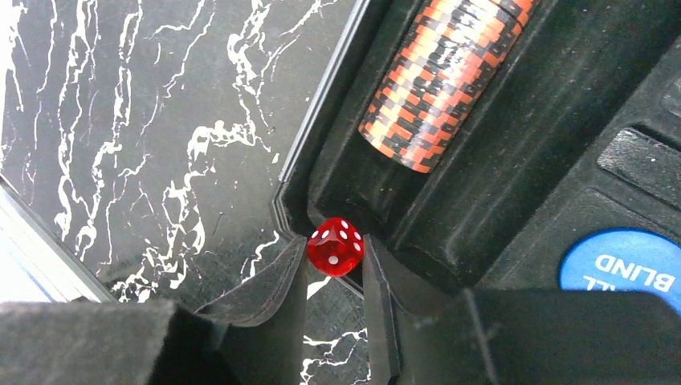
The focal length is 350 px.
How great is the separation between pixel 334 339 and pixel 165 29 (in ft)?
0.811

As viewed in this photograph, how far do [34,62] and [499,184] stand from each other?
1.341 ft

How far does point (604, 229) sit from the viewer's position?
15.0 centimetres

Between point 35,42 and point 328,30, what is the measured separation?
0.977ft

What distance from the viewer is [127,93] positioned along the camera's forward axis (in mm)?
275

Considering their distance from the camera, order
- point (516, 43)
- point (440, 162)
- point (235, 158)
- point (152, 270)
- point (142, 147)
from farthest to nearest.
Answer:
point (152, 270)
point (142, 147)
point (235, 158)
point (440, 162)
point (516, 43)

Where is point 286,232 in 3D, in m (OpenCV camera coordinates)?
(-0.027, 0.018, 0.172)

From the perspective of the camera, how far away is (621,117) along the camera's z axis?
12.7 centimetres

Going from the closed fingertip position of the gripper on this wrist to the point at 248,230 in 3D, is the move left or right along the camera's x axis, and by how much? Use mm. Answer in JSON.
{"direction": "left", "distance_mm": 59}

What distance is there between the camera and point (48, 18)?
298 mm

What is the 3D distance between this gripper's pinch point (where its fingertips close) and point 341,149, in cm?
4.5

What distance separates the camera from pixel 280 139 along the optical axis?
0.731ft

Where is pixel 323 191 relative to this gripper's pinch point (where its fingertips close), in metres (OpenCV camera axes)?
(-0.001, -0.020, 0.028)

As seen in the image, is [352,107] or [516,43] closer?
[516,43]

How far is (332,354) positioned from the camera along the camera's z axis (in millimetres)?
241

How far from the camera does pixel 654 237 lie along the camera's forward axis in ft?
0.462

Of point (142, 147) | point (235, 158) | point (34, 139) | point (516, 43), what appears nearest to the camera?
point (516, 43)

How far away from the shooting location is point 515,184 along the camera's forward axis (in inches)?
6.29

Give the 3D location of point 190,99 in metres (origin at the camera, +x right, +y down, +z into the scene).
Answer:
(-0.107, -0.069, 0.247)

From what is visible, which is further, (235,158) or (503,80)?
(235,158)

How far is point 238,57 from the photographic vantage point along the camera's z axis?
0.732ft

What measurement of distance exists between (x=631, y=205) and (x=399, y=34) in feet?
0.377

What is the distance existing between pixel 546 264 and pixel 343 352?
142 millimetres

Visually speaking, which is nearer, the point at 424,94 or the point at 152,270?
the point at 424,94

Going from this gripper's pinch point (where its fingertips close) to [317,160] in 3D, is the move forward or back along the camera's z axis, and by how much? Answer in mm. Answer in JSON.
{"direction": "forward", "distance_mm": 22}

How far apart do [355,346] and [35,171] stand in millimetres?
375

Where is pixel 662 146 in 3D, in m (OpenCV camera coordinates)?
(0.127, -0.020, 0.136)
